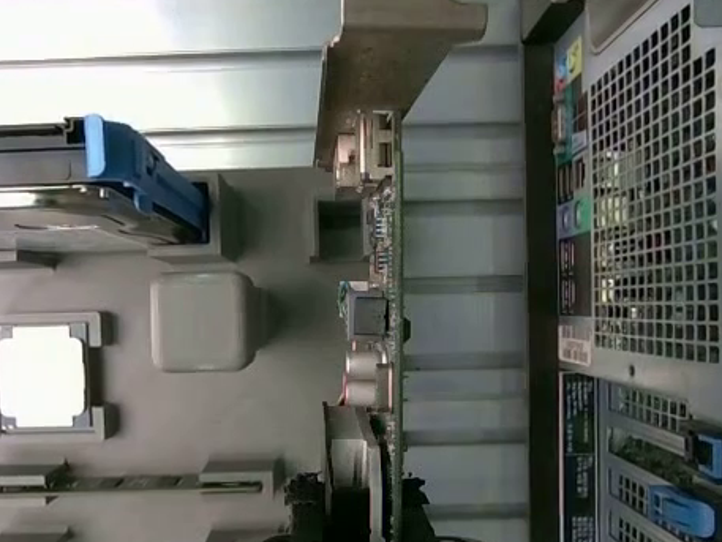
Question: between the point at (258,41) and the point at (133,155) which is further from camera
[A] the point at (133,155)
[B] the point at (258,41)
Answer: B

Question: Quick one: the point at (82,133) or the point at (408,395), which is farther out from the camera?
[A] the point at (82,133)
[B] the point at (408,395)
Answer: B

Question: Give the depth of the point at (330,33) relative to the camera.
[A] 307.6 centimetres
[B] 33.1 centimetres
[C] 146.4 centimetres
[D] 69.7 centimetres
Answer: B

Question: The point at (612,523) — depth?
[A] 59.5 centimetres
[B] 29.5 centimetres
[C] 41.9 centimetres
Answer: B

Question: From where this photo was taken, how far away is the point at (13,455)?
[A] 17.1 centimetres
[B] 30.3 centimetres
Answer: B

